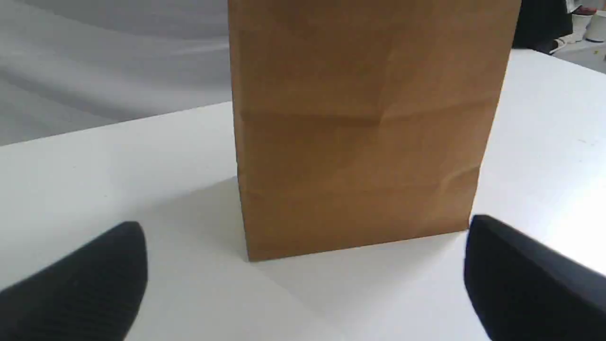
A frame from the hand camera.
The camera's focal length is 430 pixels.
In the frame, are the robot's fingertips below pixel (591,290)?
no

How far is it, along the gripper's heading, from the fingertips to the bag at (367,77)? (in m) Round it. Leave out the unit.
0.18

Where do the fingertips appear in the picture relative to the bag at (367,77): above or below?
below

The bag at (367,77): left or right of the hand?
right

